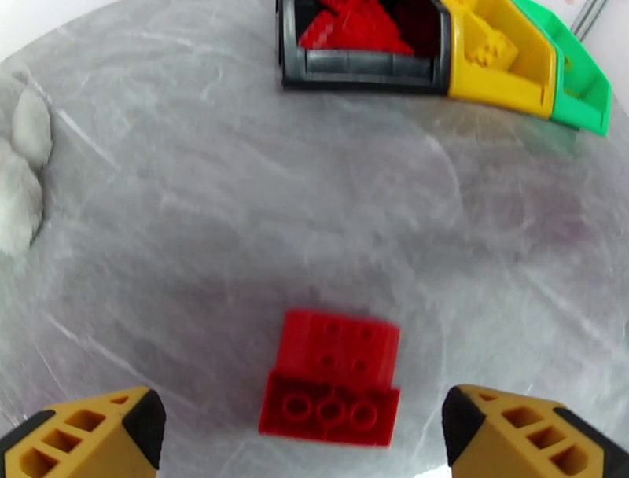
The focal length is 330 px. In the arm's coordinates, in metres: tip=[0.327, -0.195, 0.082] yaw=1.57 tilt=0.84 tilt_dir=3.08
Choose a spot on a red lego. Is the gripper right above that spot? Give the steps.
Red lego: pixel (302, 409)
Where the gripper would land: (302, 393)
Offset right in the picture ≈ 0.000 m
Offset up in the picture ≈ -0.008 m
Picture right, in the arm's axes = (cos(yaw), sin(yaw)) = (cos(1.57), sin(1.57)) = (0.001, 1.000)
Picture up, in the arm's axes = (-sin(yaw), cos(yaw)) = (-1.000, 0.001)
Move = offset right × picture right + offset up × picture up = 0.000 × (0.001, 1.000) + (-0.008) × (-1.000, 0.001) = (0.008, 0.000) m
Target = tip + move = (0.327, -0.195) + (0.008, 0.000) = (0.335, -0.195) m
Distance to move = √(0.008² + 0.000²) = 0.008 m
Lined up (within 0.02 m)? 0.008 < 0.02, so yes
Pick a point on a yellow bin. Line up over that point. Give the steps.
Yellow bin: pixel (503, 58)
Where the gripper would land: (302, 393)
Offset right in the picture ≈ 0.186 m
Offset up in the picture ≈ 0.260 m
Picture right, in the arm's axes = (cos(yaw), sin(yaw)) = (cos(1.57), sin(1.57)) = (0.001, 1.000)
Picture up, in the arm's axes = (-sin(yaw), cos(yaw)) = (-1.000, 0.001)
Move = offset right × picture right + offset up × picture up = 0.186 × (0.001, 1.000) + 0.260 × (-1.000, 0.001) = (-0.260, 0.186) m
Target = tip + move = (0.327, -0.195) + (-0.260, 0.186) = (0.067, -0.009) m
Distance to move = √((-0.260)² + 0.186²) = 0.320 m
Lined up before the move (within 0.02 m)? 0.320 ≥ 0.02, so no
